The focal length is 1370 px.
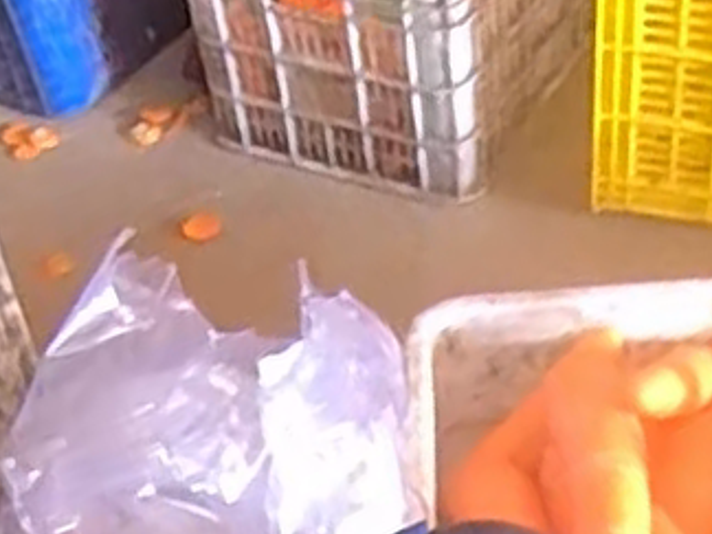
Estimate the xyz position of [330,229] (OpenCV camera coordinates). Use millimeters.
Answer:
(-28, -42, 1529)

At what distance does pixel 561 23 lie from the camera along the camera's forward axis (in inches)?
62.36

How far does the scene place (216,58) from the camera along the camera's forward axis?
4.962ft

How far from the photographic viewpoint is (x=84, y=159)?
162.6 cm

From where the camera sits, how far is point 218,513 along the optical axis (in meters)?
0.876

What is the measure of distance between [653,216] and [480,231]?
0.191 metres

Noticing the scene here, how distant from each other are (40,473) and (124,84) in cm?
86.7

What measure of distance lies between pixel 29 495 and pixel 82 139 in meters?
0.817

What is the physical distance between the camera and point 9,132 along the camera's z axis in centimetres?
159.5

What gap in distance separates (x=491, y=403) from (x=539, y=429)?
10.9 centimetres

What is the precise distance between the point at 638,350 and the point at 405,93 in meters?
0.546

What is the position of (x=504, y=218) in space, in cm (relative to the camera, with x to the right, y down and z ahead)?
(16.0, -5.3, 147.0)

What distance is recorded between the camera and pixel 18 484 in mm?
894

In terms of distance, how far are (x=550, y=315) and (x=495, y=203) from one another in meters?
0.528

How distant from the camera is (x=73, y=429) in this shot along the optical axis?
87.8 cm

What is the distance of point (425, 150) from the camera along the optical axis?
57.55 inches

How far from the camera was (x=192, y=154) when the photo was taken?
1.593 metres

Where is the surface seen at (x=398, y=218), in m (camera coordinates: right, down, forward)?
(0.048, -0.054, 1.514)
